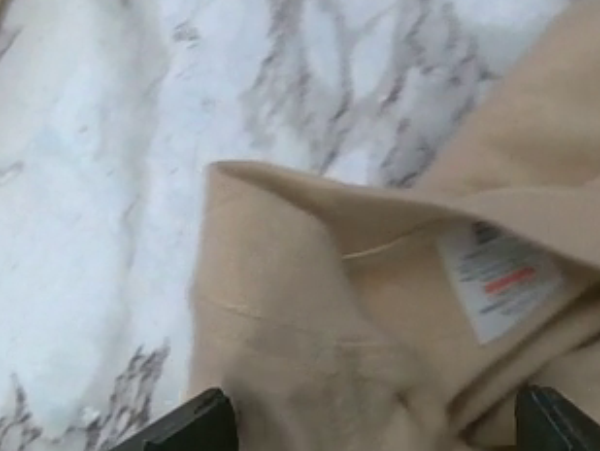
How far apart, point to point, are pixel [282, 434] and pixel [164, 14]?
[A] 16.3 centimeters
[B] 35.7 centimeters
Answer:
A
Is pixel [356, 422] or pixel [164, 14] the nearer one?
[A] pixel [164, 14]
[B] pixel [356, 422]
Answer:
B
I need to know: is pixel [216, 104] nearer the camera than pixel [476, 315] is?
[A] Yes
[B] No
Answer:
B
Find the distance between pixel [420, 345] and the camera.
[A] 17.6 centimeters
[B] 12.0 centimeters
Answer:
A
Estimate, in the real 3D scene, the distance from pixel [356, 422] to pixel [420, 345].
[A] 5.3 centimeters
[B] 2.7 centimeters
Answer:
B
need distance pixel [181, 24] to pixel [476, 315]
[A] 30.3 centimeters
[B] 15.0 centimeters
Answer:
B
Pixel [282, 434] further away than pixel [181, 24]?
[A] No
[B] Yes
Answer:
A
